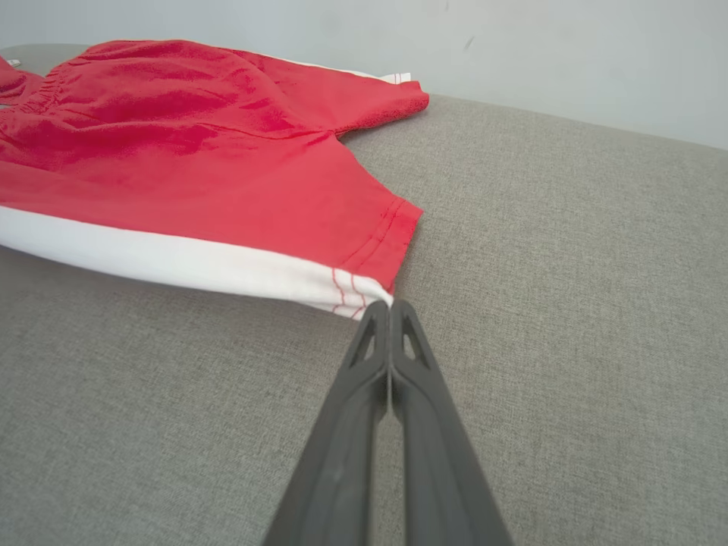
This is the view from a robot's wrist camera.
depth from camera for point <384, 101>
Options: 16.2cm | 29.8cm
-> 29.8cm
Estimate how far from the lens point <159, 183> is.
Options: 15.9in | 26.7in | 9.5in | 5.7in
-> 9.5in
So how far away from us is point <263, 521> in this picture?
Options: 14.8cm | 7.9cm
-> 14.8cm
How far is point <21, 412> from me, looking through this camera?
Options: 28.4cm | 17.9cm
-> 17.9cm
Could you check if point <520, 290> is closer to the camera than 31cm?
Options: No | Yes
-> Yes
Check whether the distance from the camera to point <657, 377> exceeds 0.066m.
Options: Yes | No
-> Yes
